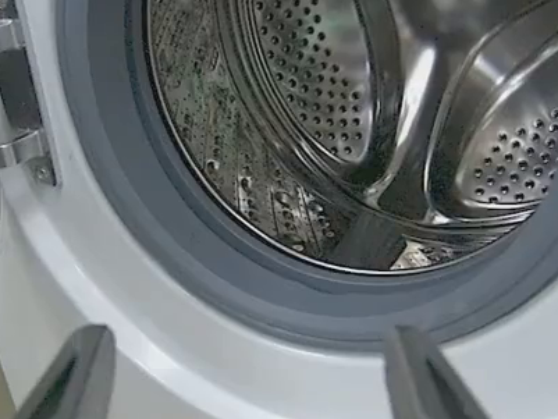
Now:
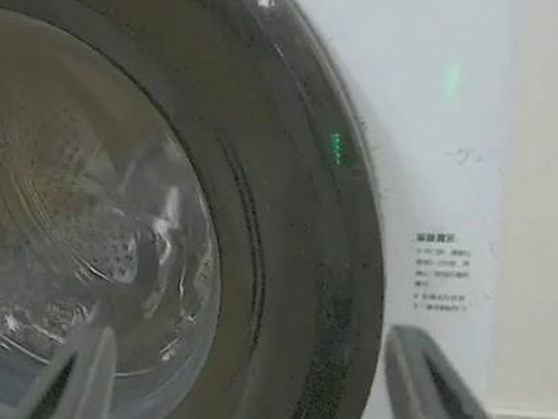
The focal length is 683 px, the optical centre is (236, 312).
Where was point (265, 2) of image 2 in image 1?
out of view
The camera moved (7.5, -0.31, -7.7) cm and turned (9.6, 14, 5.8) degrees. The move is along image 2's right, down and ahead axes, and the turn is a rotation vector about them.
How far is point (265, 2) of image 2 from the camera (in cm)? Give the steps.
Match in image 1: out of view, so can't triangulate
Depth ≈ 31.4 cm
